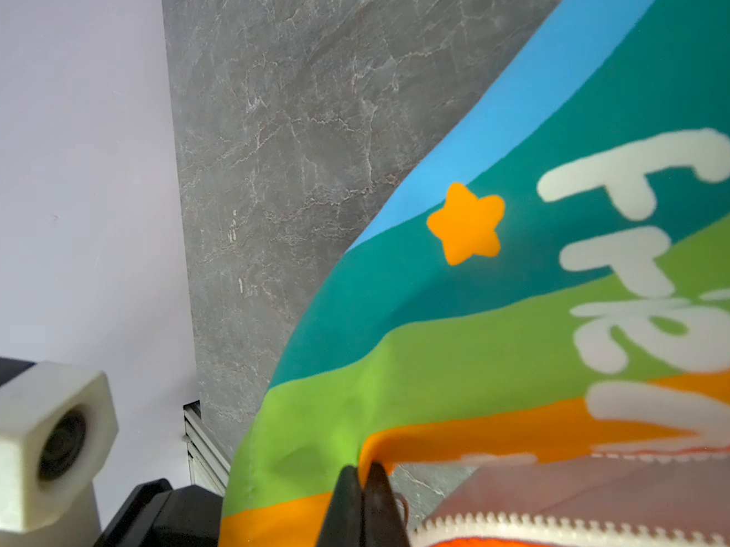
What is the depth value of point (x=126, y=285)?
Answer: 50.4 cm
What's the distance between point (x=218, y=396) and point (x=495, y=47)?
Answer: 46.2 cm
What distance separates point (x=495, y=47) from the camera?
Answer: 15.7 cm
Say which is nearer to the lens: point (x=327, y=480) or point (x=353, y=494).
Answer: point (x=353, y=494)
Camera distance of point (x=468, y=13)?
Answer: 16.4 cm
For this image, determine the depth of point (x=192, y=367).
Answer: 59.1 cm
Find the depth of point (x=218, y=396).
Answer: 47.2 cm
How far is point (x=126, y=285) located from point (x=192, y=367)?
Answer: 16.1 cm
